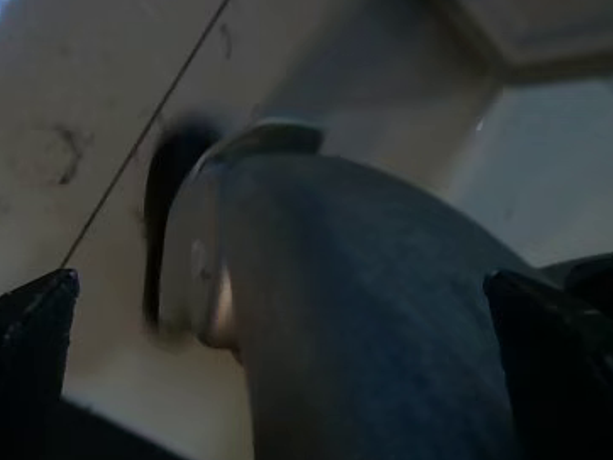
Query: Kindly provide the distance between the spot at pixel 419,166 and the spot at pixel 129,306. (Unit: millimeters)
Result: 311 millimeters
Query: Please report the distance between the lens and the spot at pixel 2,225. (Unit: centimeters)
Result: 57 centimeters
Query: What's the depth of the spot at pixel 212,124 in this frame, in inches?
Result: 24 inches
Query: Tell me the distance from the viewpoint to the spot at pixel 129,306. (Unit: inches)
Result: 24 inches
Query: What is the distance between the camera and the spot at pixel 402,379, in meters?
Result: 0.12 meters
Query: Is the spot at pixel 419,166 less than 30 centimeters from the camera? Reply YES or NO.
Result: NO
